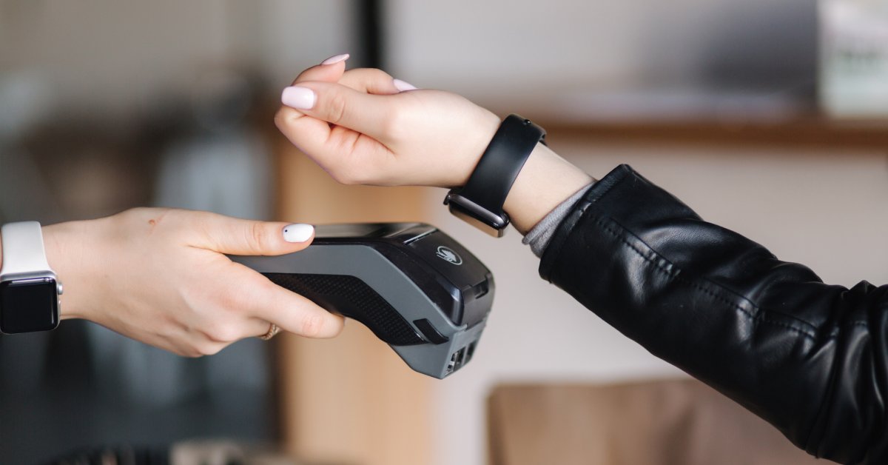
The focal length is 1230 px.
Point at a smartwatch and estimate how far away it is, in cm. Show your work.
Location: (496, 176)
Edge pixels: (469, 223), (527, 119)
Apparent size = √((527 - 469)² + (223 - 119)²) = 119 px
Physical size ≈ 6.2 cm
Distance = focal length · physical size / apparent size = 1230 · 6.2 / 119 = 64.1 cm
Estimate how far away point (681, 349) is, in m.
0.61
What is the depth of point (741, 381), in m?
0.61
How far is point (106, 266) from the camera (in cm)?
69.3
